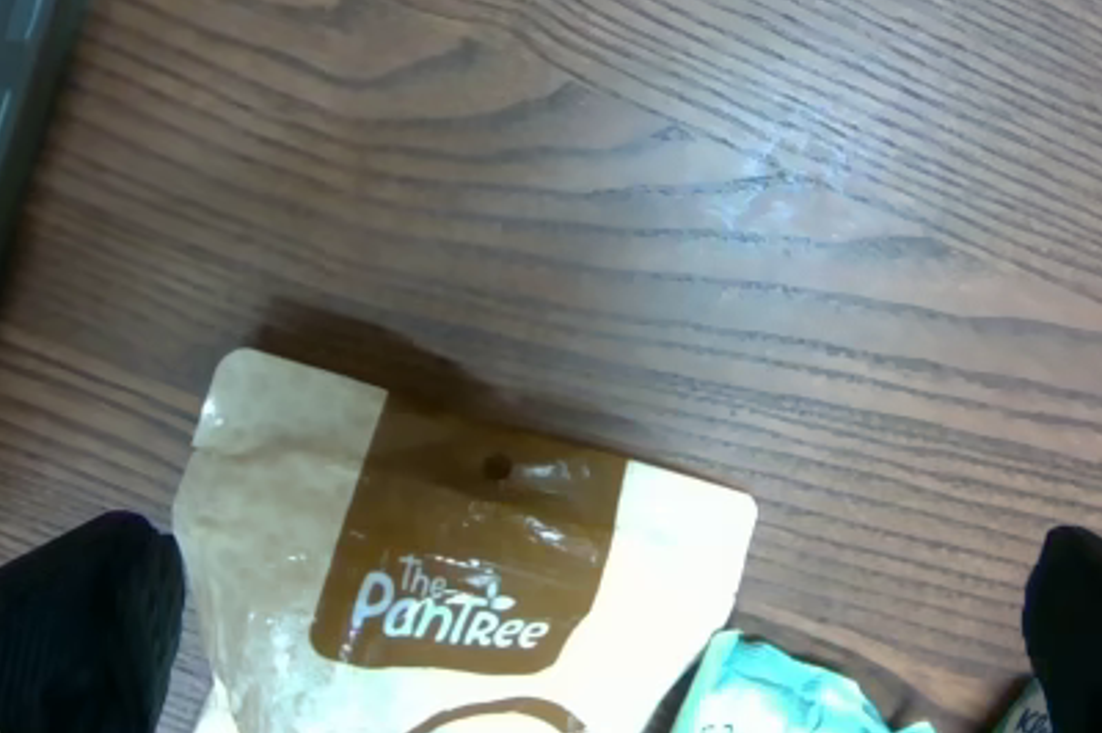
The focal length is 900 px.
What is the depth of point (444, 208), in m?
0.250
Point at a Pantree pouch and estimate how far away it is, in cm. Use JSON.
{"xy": [464, 574], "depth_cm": 22.8}
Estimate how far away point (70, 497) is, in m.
0.252
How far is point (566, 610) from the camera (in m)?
0.238
